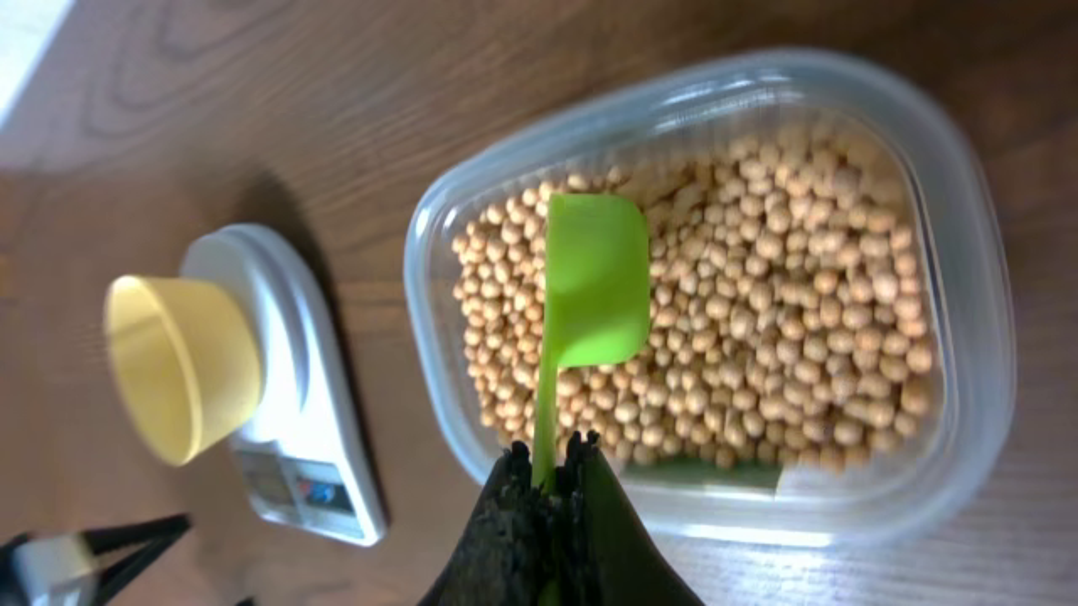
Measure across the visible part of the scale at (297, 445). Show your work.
Real size: about 21.8 cm
Opposite edges: (236, 226), (322, 534)
Size in the image = sqrt((322 - 236)^2 + (534 - 226)^2) = 320 px
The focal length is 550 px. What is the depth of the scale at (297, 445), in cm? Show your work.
Depth = focal length * real size / size in the image = 550 * 21.8 / 320 = 37.5 cm
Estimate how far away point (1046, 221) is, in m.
0.147
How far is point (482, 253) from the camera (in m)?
0.192
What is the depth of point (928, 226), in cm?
10.8
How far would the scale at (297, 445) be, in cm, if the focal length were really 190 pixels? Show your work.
Depth = focal length * real size / size in the image = 190 * 21.8 / 320 = 12.9 cm
